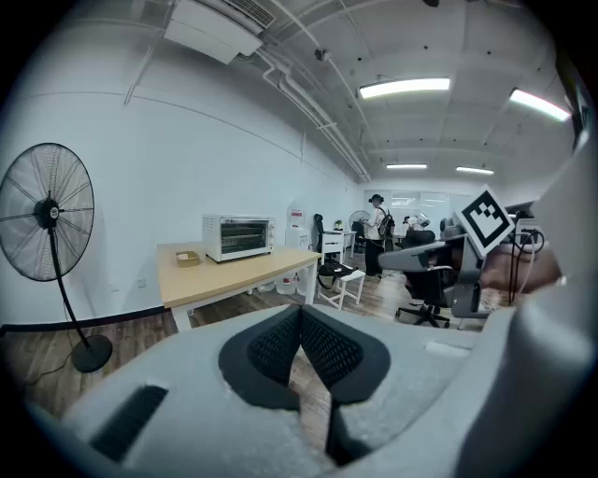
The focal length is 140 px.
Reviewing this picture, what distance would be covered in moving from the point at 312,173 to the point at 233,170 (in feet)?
5.826

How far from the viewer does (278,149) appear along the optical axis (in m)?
2.038

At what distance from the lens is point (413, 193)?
13.913ft

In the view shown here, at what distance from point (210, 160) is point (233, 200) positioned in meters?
0.528

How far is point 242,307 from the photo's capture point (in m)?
1.502

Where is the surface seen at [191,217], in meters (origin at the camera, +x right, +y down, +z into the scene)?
(-1.105, -0.200, 1.232)

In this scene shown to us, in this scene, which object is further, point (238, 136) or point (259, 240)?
point (238, 136)

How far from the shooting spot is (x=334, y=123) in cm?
207.5

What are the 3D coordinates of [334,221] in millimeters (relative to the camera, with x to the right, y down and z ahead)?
(974, -417, 3875)

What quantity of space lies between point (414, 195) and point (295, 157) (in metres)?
4.664

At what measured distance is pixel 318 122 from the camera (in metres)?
2.092

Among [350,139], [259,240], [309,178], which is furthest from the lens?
[350,139]

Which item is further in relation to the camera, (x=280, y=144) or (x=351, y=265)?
(x=351, y=265)

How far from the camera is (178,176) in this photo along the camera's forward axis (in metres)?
1.069

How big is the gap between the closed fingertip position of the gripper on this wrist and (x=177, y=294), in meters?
0.521

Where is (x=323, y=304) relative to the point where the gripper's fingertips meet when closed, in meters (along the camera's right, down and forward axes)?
(0.299, 0.806, 1.546)

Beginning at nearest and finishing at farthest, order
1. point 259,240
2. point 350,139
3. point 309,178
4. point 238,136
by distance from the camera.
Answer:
point 259,240 < point 238,136 < point 309,178 < point 350,139

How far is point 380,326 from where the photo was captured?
0.224 ft

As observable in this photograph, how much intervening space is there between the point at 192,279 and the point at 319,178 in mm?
3077

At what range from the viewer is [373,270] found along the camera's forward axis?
9.004 ft

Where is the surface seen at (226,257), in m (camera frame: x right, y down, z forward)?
(-0.401, 0.114, 0.725)

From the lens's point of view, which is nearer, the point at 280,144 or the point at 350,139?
the point at 280,144

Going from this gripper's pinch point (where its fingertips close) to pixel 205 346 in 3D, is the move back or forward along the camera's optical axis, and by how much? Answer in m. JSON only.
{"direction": "back", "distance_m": 0.059}

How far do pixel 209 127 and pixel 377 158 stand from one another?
17.778ft

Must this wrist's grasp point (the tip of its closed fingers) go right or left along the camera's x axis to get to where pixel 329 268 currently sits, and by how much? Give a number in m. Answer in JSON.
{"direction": "right", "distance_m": 0.335}

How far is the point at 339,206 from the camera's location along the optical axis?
4.053m

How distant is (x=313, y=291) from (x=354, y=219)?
400.1 cm
